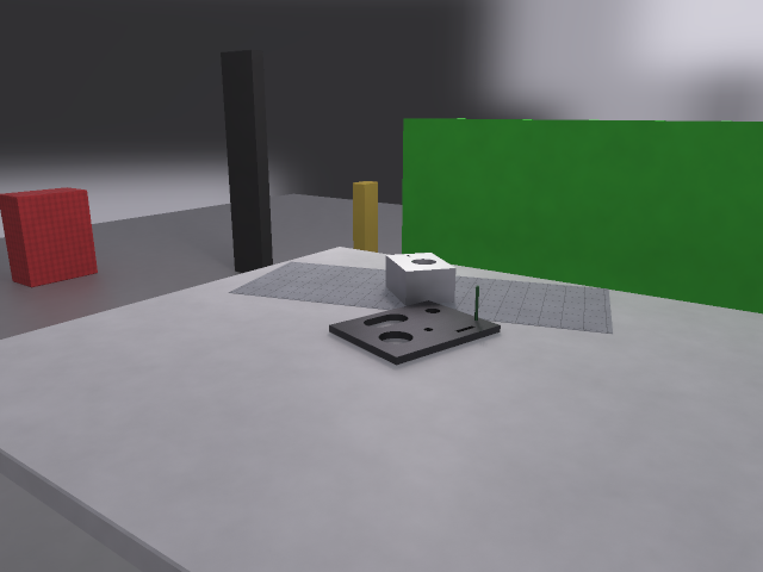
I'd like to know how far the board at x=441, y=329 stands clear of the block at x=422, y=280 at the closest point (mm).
12
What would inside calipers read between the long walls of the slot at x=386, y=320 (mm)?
40
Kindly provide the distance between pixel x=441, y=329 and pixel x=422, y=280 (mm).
151
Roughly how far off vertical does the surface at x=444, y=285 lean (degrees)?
0
